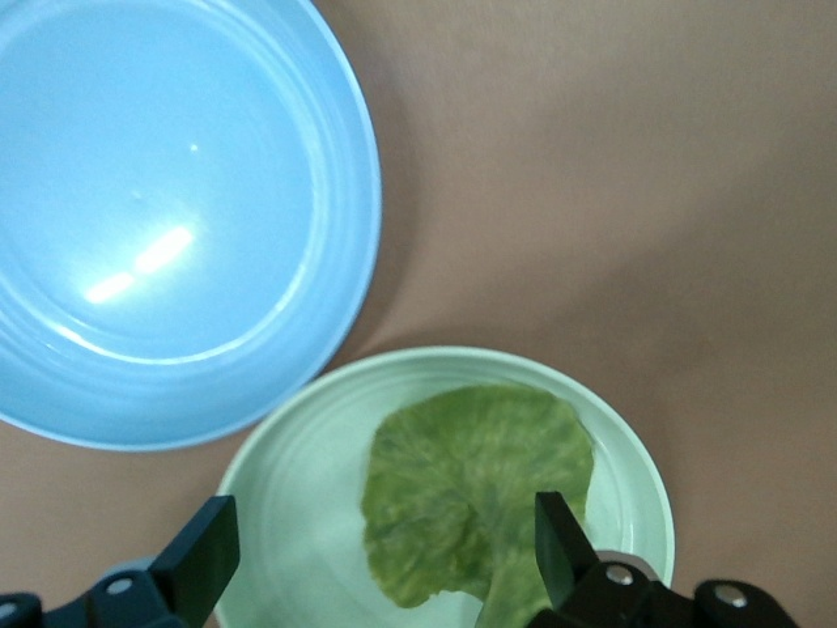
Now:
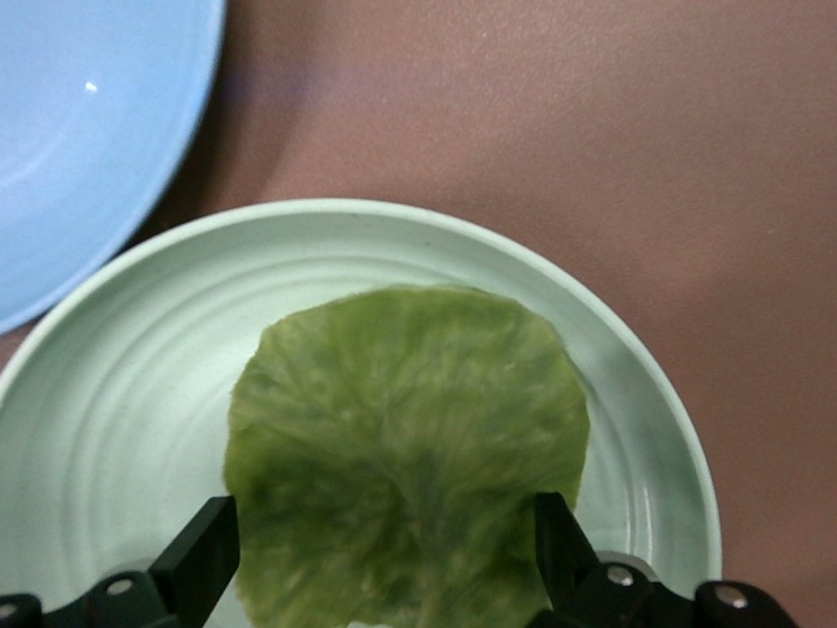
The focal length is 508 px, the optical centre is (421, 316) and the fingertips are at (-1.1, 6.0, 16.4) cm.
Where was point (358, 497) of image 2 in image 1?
[447, 513]
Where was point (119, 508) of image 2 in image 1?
[287, 524]
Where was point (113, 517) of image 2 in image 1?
[283, 529]
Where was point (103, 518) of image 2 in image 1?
[278, 529]
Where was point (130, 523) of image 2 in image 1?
[294, 532]
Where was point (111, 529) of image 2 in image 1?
[282, 536]
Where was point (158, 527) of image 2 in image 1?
[313, 534]
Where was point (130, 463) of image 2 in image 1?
[295, 495]
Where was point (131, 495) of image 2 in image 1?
[295, 516]
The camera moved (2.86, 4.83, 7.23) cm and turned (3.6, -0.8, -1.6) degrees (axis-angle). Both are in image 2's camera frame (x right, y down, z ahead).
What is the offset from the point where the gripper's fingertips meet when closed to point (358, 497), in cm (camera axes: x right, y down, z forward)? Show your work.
Same point in image 1: (447, 513)
Lens distortion: small
Without the rotation = (447, 513) rotated by (-3.6, 0.8, 1.6) degrees = (449, 552)
Disparity in x = 449 - 358 = 91 px
Pixels from centre = 449 - 421 = 28 px
Depth = (focal length * move right - pixels from centre * move ahead) / disparity = (508 * 2.86 - 28 * 7.23) / 91 = (1452.88 - 202.44) / 91 = 1250.44 / 91 = 13.7 cm
Right of the camera = (x - centre x) * depth / focal length = (358 - 421) * 13.7 / 508 = -1.7 cm
Down from the camera = (y - centre y) * depth / focal length = (497 - 316) * 13.7 / 508 = 4.9 cm
Offset = (right, down, depth) - fingertips = (-1.7, 4.9, 13.7) - (-1.1, 6.0, 16.4) = (-0.6, -1.1, -2.7) cm
Would the fingertips close on that exact spot? maybe
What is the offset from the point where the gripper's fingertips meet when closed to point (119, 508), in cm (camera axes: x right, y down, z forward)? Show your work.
Same point in image 1: (287, 524)
Lens distortion: small
Without the rotation = (287, 524) rotated by (-3.6, 0.8, 1.6) degrees = (285, 558)
Disparity in x = 285 - 119 = 166 px
Pixels from centre = 285 - 421 = -136 px
Depth = (focal length * move right - pixels from centre * move ahead) / disparity = (508 * 2.86 - (-136) * 7.23) / 166 = (1452.88 - (-983.28)) / 166 = 2436.16 / 166 = 14.7 cm
Right of the camera = (x - centre x) * depth / focal length = (119 - 421) * 14.7 / 508 = -8.7 cm
Down from the camera = (y - centre y) * depth / focal length = (508 - 316) * 14.7 / 508 = 5.6 cm
Offset = (right, down, depth) - fingertips = (-8.7, 5.6, 14.7) - (-1.1, 6.0, 16.4) = (-7.6, -0.4, -1.7) cm
Would the fingertips close on that exact spot? no
